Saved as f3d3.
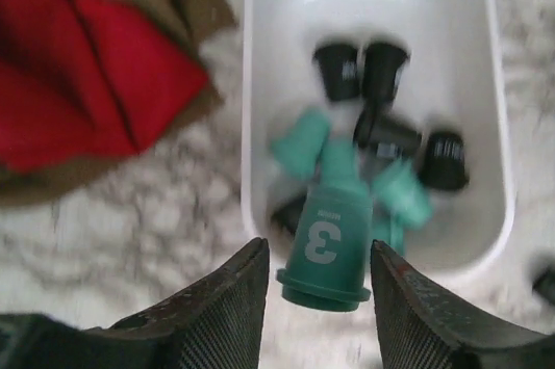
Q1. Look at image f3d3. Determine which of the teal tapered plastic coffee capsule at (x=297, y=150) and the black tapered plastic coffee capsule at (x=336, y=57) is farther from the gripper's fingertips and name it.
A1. The black tapered plastic coffee capsule

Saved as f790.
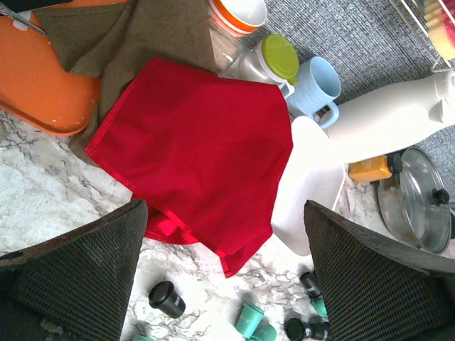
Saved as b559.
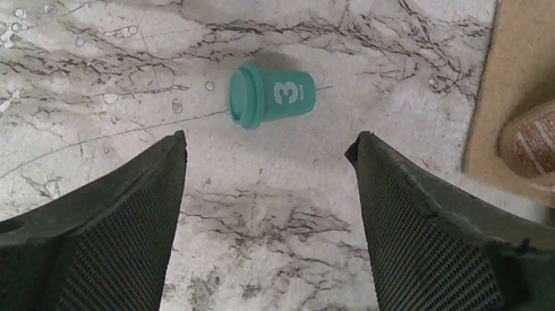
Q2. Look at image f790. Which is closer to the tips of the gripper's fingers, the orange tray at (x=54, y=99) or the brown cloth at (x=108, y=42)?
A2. The orange tray

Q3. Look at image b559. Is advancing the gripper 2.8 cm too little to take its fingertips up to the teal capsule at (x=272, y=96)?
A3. Yes

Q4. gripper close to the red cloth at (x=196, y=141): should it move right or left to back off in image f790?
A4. Right

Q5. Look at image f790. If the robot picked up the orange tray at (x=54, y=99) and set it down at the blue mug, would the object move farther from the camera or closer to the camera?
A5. Farther

